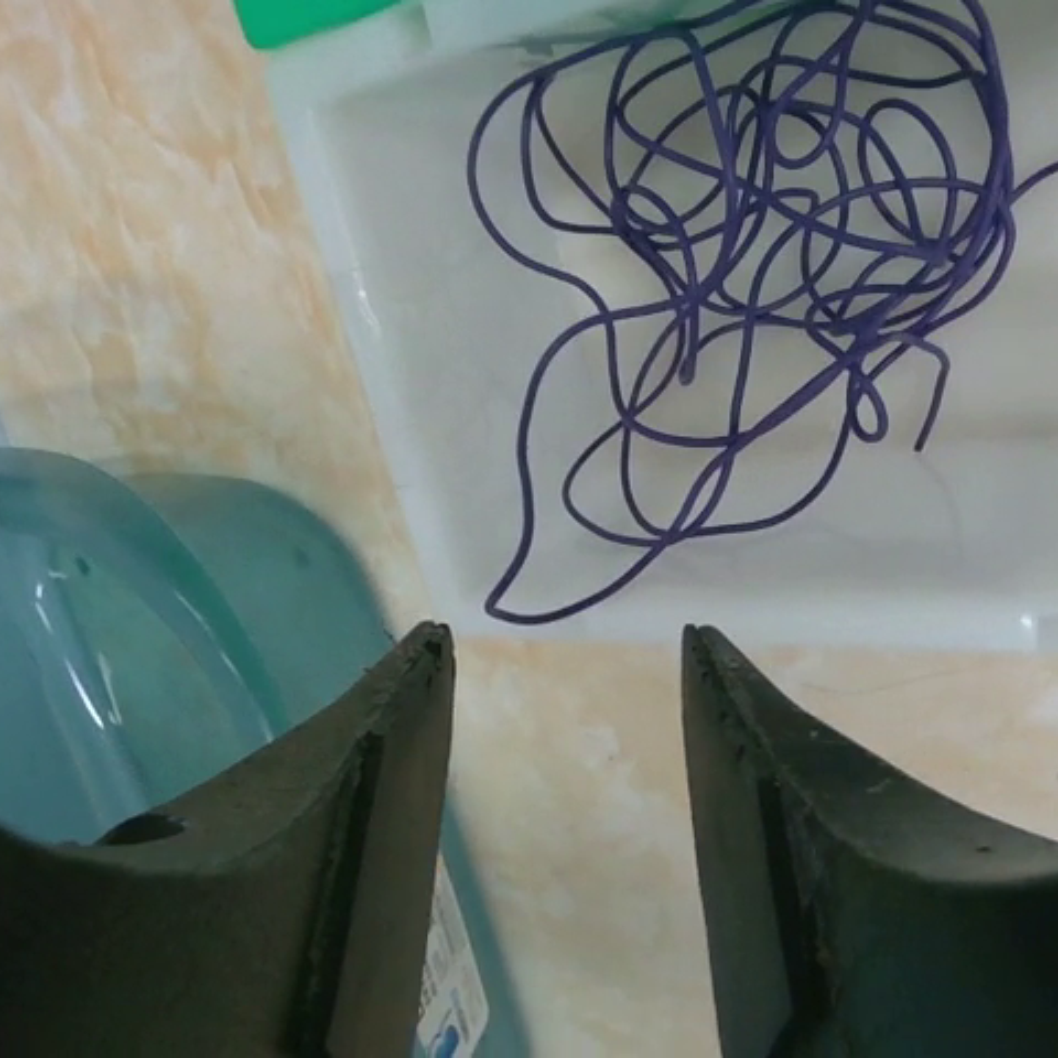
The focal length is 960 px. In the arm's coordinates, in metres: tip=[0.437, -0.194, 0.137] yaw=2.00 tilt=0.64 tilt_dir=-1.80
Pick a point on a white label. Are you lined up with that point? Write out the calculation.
White label: pixel (444, 990)
Going straight down, the gripper lands at: (761, 458)
Gap right in the picture ≈ -0.083 m
Gap up in the picture ≈ -0.210 m
Picture right, in the arm's axes = (cos(yaw), sin(yaw)) = (cos(2.00), sin(2.00)) = (-0.416, 0.909)
Picture up, in the arm's axes = (-sin(yaw), cos(yaw)) = (-0.909, -0.416)
Move = gap right × picture right + gap up × picture up = -0.083 × (-0.416, 0.909) + (-0.210) × (-0.909, -0.416) = (0.225, 0.012) m
Target = tip + move = (0.437, -0.194) + (0.225, 0.012) = (0.662, -0.182) m
Length of the move = √(0.225² + 0.012²) = 0.225 m
Lined up (within 0.02 m)? 0.225 ≥ 0.02, so no
